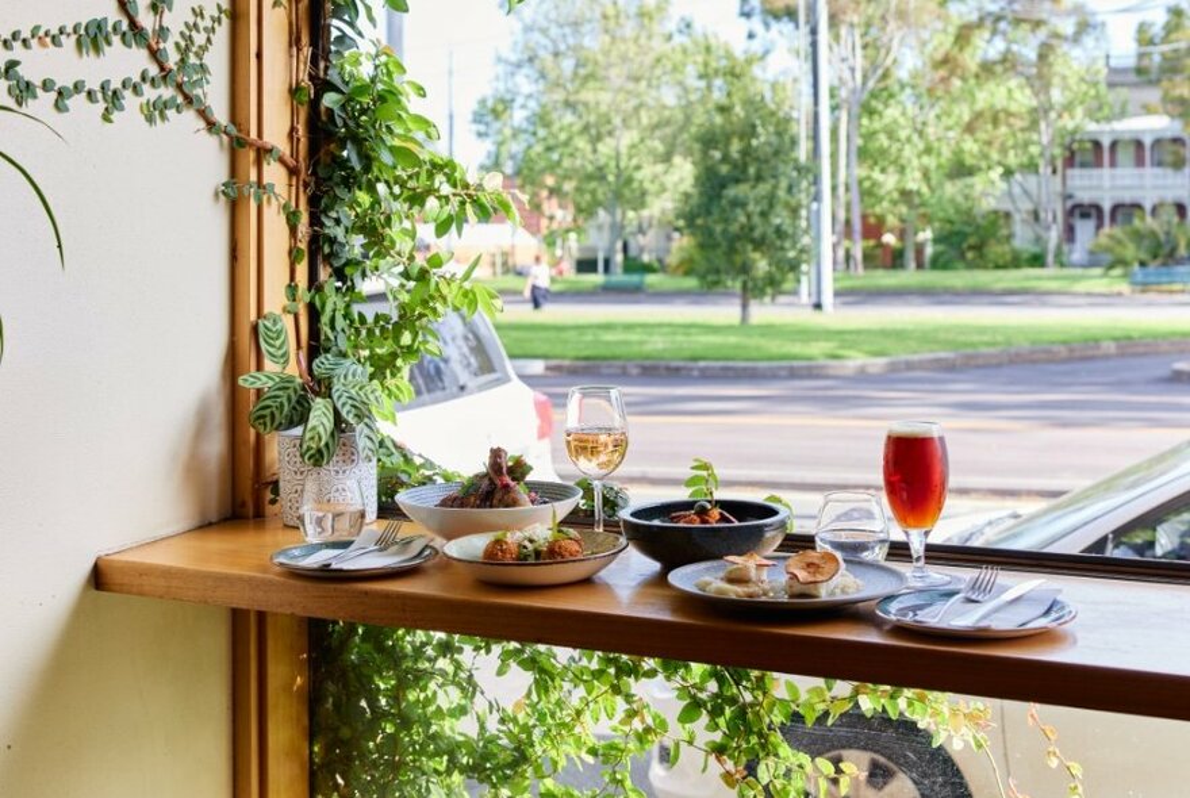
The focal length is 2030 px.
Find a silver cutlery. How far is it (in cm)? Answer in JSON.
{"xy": [997, 603], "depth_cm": 222.5}
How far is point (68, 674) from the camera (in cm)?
266.4
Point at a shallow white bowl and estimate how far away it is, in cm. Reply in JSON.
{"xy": [486, 518], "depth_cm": 260.1}
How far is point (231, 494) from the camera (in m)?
2.980
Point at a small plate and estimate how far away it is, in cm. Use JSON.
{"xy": [858, 568], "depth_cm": 240.0}
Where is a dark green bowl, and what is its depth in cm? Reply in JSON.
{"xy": [707, 537], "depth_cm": 245.6}
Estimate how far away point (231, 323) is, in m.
2.954
